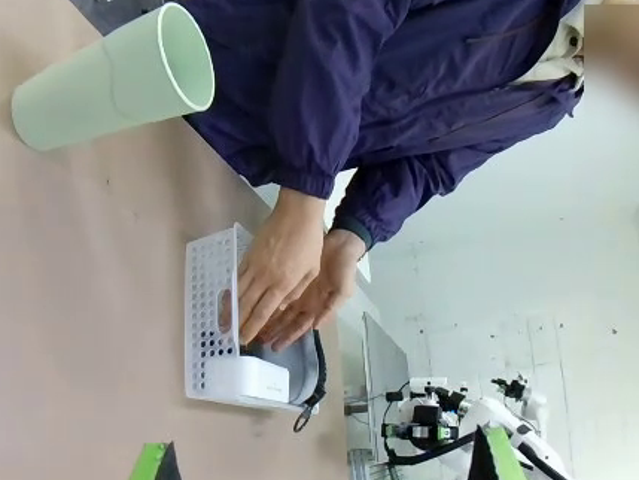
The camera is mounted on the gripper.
Camera distance of the cup near <113, 78>?
Answer: about 0.364 m
Straight-line distance, the cup near <113, 78> to the basket near <200, 307>?
Answer: about 0.324 m
Tell me the distance from the viewpoint to the surface at <602, 261>.
Answer: about 3.414 m
Does the basket near <200, 307> lie beyond 0.78 m of the camera? Answer yes or no.
Answer: no
Please tell me the depth of the surface at <160, 227> as seen from the camera.
Answer: about 0.609 m
Find the depth of the surface at <522, 264>.
Answer: about 3.593 m
